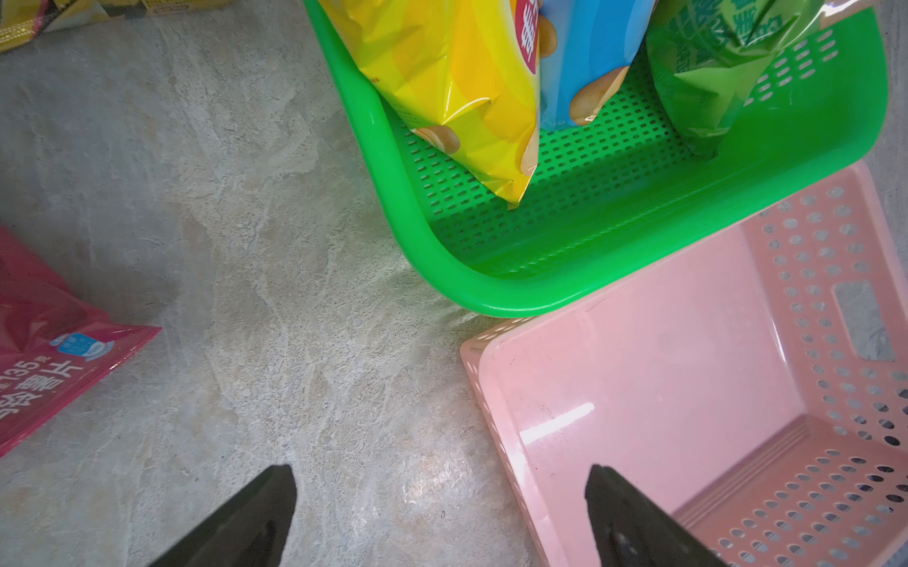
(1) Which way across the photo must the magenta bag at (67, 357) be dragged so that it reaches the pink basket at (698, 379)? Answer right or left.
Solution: Right
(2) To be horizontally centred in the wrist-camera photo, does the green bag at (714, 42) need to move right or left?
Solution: Left
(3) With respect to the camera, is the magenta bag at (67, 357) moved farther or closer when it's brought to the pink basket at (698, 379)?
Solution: Farther
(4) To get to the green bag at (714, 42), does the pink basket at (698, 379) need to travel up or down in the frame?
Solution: Up
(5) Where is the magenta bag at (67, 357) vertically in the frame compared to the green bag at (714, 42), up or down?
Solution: Down
